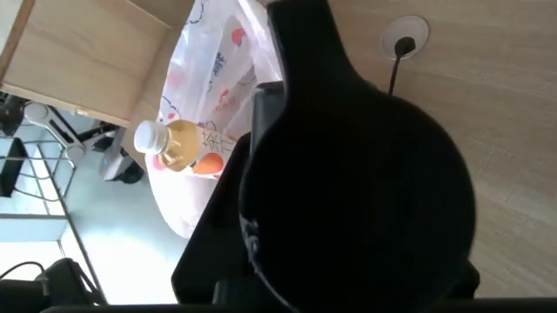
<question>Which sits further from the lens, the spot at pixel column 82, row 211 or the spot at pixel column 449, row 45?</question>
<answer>That's the spot at pixel column 82, row 211.</answer>
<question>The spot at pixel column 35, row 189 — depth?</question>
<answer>257.6 centimetres, roughly.</answer>
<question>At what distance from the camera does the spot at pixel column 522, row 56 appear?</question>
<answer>Depth: 28.3 centimetres.</answer>
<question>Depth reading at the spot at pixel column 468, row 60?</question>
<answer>It's roughly 31.2 centimetres from the lens.</answer>
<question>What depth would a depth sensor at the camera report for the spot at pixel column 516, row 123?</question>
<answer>That's 27.4 centimetres.</answer>
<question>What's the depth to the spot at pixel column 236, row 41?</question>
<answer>Roughly 39.3 centimetres from the viewpoint.</answer>
